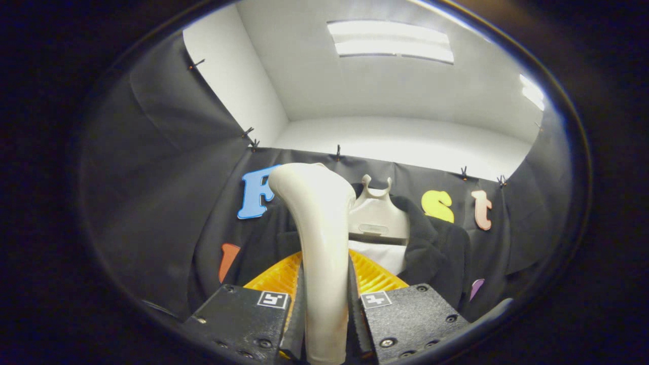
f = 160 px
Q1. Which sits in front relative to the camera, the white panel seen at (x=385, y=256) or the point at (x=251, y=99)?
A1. the white panel seen at (x=385, y=256)

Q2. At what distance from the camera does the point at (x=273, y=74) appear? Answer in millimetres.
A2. about 1342 mm

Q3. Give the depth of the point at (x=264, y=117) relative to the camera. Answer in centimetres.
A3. about 155.7 cm

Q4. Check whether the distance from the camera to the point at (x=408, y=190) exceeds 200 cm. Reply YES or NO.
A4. NO

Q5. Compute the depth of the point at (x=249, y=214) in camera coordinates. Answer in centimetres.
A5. about 67.2 cm

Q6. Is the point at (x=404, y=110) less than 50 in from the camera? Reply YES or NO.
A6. NO

